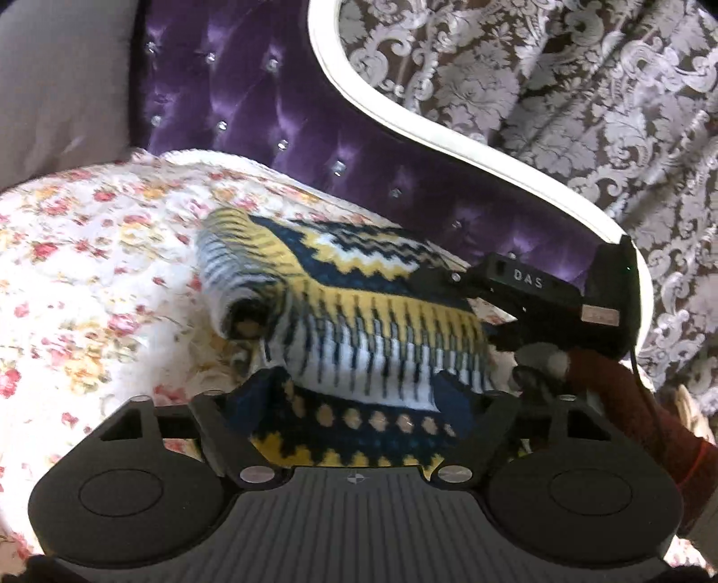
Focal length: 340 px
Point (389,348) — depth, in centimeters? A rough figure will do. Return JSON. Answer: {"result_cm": 20}
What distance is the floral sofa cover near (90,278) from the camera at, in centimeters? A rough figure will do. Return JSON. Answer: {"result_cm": 18}
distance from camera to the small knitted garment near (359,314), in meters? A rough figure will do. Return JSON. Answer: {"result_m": 0.20}
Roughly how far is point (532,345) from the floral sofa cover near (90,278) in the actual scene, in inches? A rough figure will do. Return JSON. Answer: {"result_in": 14}
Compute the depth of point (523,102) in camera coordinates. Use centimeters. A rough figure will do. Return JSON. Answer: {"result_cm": 43}
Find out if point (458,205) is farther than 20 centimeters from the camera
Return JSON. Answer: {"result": true}
